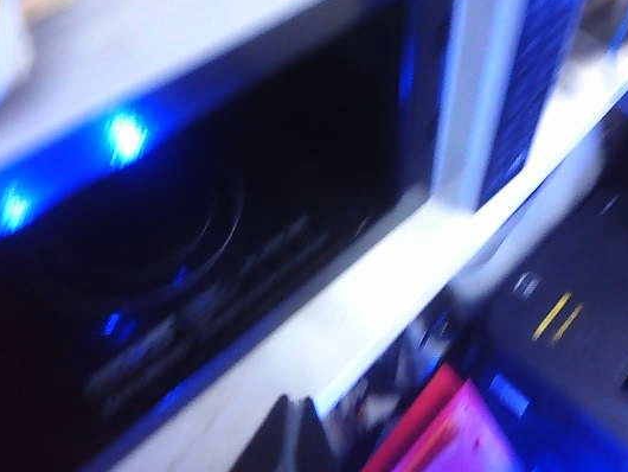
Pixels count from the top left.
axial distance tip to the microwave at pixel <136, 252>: 10.1 in
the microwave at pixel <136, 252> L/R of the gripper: left
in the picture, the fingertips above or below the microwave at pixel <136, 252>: below
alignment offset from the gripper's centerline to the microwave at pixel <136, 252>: 5.8 in left and 6.0 in down
